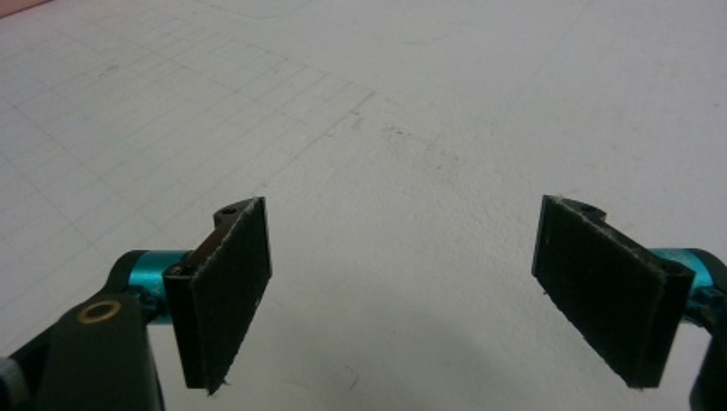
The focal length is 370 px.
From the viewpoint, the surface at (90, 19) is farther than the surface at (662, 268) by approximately 10.7 in.
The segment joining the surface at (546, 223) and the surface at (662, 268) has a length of 1.3 in.
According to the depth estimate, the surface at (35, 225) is 7.1 in from the camera.
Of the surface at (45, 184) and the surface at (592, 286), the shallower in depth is the surface at (592, 286).
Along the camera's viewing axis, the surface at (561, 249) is 3.5 in out.
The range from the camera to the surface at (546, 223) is 3.8 in.
